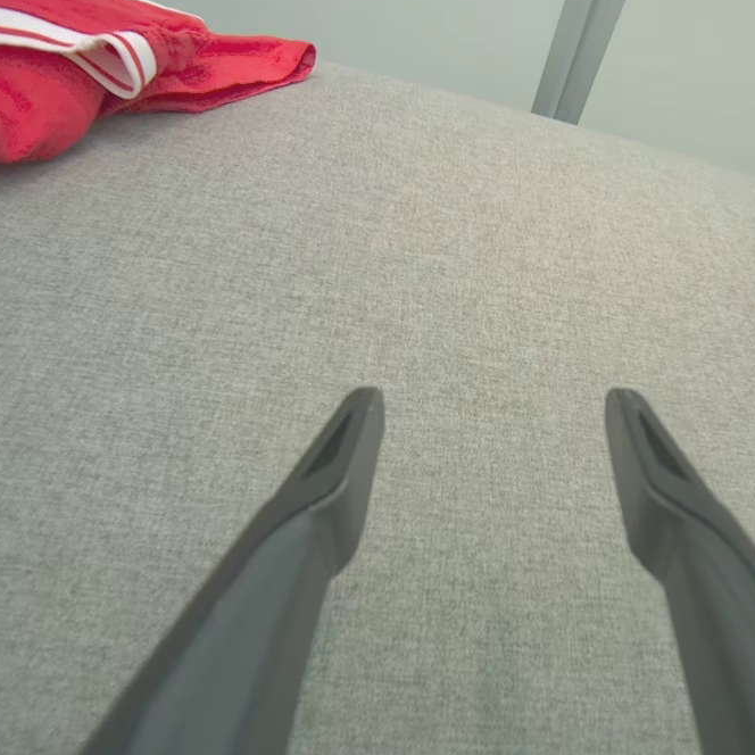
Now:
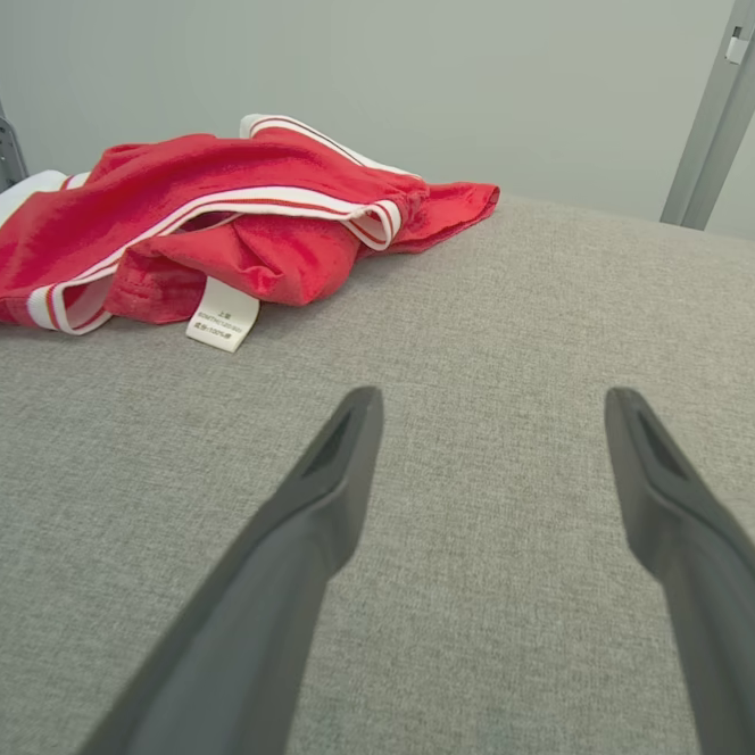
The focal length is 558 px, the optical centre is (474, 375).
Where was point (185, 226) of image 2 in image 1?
out of view
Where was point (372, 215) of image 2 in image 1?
[107, 48]
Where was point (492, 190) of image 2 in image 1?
[306, 49]
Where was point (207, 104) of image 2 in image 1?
out of view
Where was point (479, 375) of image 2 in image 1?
[246, 251]
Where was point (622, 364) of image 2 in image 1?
[430, 243]
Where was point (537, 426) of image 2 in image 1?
[311, 309]
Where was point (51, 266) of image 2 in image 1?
out of view
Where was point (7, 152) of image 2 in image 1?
out of view
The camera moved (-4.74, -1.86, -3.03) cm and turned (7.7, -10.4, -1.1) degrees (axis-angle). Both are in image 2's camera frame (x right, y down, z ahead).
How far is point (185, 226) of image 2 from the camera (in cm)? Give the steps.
Match in image 1: out of view, so can't triangulate
Depth ≈ 25.4 cm
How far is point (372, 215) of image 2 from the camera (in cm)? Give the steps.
Match in image 1: (107, 48)
Lens distortion: too large to triangulate
Depth ≈ 27.9 cm
